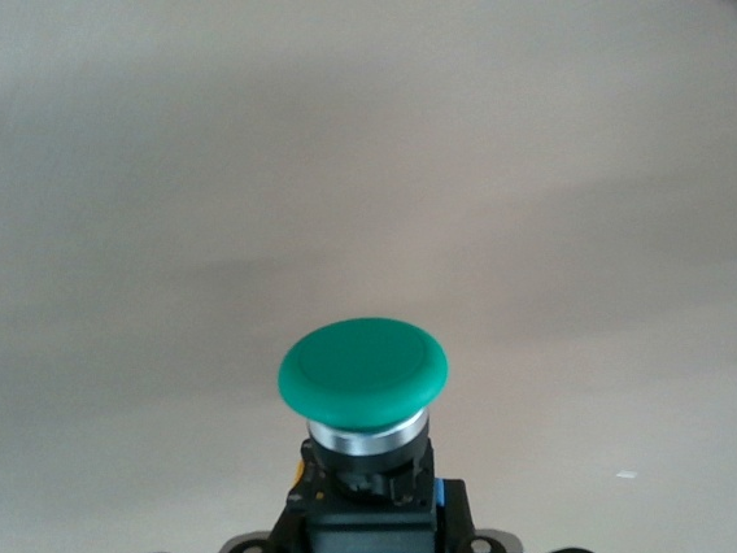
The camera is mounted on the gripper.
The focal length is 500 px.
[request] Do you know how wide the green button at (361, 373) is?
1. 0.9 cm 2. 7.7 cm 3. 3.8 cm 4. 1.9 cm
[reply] 3. 3.8 cm
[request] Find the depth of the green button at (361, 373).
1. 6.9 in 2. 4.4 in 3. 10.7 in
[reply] 2. 4.4 in
